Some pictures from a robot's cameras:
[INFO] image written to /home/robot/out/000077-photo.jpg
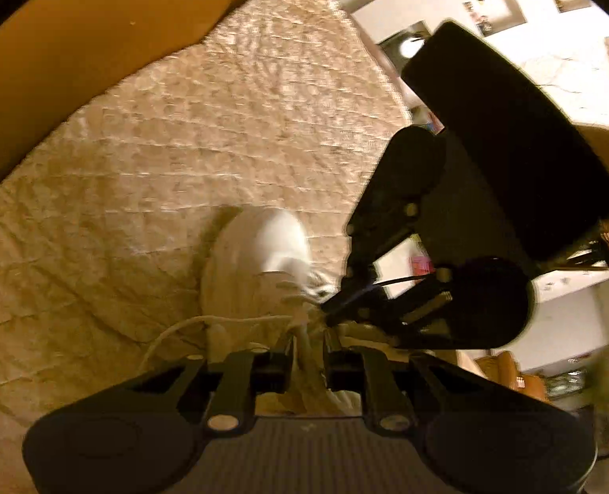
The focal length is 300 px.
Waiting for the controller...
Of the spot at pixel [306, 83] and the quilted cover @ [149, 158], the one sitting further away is the spot at pixel [306, 83].
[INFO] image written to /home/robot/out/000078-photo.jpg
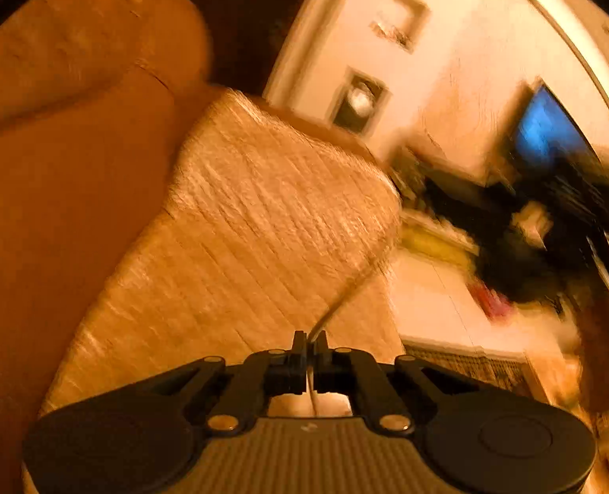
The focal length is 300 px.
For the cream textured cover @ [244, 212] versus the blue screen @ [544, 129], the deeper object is the blue screen.
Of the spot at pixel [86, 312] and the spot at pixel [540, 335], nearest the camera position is the spot at pixel [86, 312].
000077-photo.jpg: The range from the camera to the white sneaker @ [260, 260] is 26.0 centimetres.
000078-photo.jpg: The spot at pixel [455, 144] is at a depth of 166.3 centimetres.
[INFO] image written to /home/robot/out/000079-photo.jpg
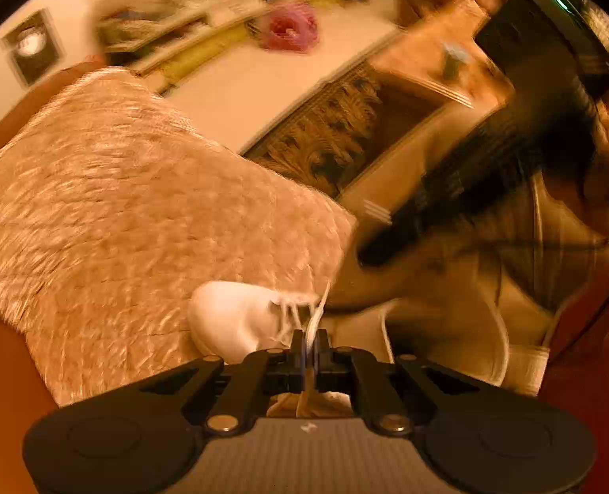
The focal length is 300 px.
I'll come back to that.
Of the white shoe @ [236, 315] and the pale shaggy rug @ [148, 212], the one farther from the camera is the pale shaggy rug.
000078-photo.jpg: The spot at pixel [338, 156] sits 67.1 centimetres from the camera.
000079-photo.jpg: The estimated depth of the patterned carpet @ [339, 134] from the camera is 103.8 centimetres.
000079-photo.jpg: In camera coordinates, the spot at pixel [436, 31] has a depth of 65.2 centimetres.
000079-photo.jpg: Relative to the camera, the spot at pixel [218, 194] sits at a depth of 41.9 centimetres.
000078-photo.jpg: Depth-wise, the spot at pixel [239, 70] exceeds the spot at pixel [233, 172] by 102.2 centimetres.
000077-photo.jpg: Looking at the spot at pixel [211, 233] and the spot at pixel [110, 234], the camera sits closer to the spot at pixel [110, 234].
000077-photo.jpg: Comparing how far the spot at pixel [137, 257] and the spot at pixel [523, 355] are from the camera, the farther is the spot at pixel [523, 355].
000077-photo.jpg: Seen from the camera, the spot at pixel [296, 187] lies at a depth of 45.8 centimetres.
